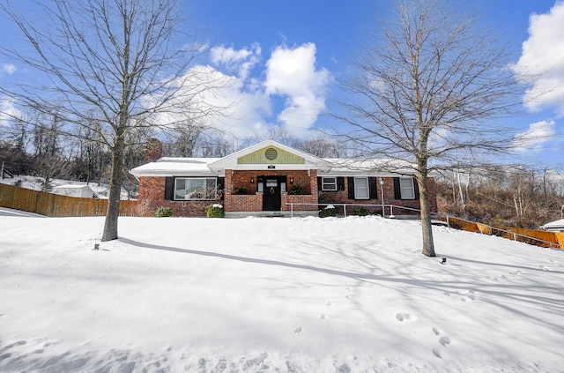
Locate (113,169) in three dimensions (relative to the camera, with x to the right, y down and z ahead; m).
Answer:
(-4.25, -0.42, 6.47)

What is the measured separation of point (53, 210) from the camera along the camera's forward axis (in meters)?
16.4

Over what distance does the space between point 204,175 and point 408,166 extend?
11882 mm

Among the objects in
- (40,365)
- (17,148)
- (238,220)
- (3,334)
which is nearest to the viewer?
(40,365)

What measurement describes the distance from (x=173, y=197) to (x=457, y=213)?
30634 mm

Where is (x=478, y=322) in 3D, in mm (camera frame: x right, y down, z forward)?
(2615, 1802, 3414)

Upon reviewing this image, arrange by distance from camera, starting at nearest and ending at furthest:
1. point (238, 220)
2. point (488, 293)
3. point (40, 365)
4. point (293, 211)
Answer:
point (40, 365)
point (488, 293)
point (238, 220)
point (293, 211)

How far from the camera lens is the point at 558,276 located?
19.8 ft

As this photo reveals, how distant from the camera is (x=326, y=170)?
49.3 ft

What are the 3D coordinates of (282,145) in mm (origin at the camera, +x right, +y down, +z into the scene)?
(26, -2360, 14969)

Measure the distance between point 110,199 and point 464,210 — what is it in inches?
1364

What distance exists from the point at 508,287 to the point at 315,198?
32.8ft

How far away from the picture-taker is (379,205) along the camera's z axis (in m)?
15.8

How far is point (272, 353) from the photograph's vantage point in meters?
2.54

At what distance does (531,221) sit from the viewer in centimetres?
2936

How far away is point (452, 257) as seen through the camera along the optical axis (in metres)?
7.14

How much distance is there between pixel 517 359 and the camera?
2.71 m

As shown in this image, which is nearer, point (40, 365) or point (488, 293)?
point (40, 365)

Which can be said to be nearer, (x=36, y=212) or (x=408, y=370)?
(x=408, y=370)

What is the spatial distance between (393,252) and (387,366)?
195 inches

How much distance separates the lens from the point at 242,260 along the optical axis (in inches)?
215

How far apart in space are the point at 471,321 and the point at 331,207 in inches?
445

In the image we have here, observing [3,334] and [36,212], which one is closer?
[3,334]
